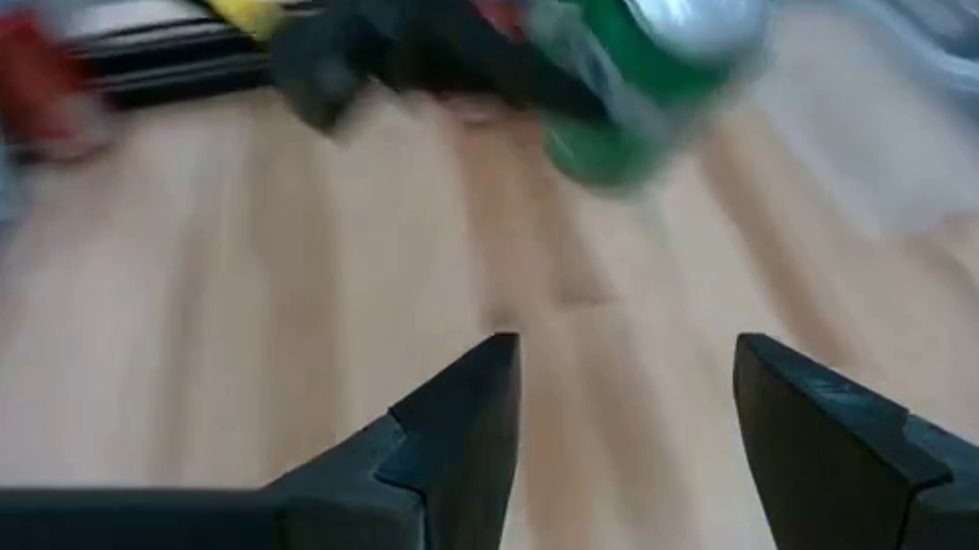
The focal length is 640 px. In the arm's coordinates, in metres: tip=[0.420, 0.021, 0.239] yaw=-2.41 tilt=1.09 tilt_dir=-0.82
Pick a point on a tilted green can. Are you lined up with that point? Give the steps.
Tilted green can: at (638, 30)
Going straight down, the gripper lands: below the image
Offset right in the image ~ 0.011 m
Offset up in the image ~ 0.120 m
Image right, in the arm's axes = (cos(yaw), sin(yaw)) = (cos(-2.41), sin(-2.41)) = (-0.744, -0.668)
Image up, in the arm's axes = (-sin(yaw), cos(yaw)) = (0.668, -0.744)
Move = offset right * image right + offset up * image up = 0.011 * (-0.744, -0.668) + 0.120 * (0.668, -0.744) = (0.072, -0.097) m
New position = tip + move = (0.420, 0.021) + (0.072, -0.097) = (0.492, -0.076) m
Distance to move = sqrt(0.072**2 + (-0.097)**2) = 0.121 m
Lined up (within 0.02 m)? 0.121 >= 0.02, so no
